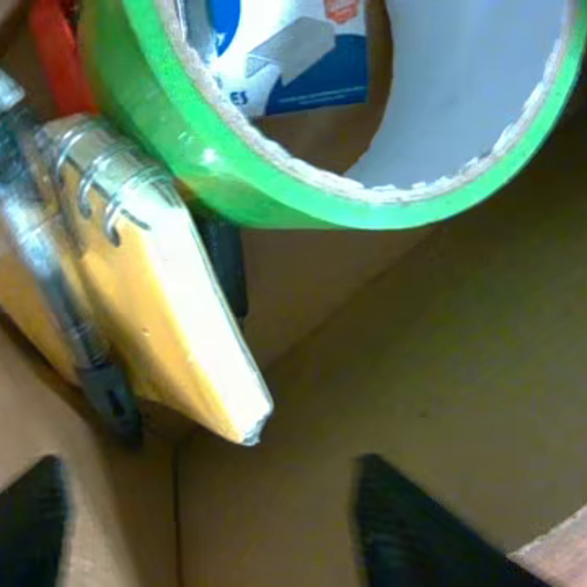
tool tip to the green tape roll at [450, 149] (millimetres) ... 79
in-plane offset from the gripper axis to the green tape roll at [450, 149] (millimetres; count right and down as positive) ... (47, -52)
